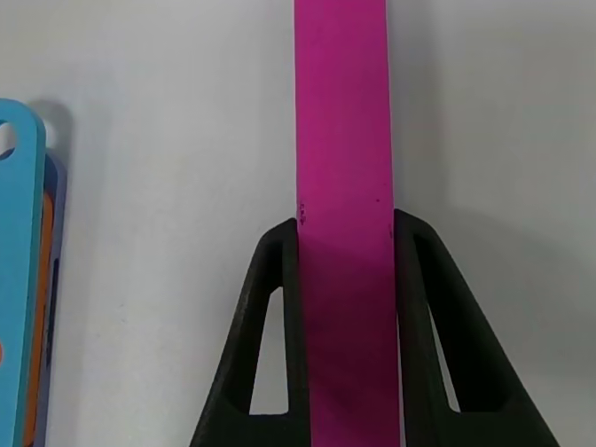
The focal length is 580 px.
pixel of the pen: Pen not found.
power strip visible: False.
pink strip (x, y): x=345, y=111
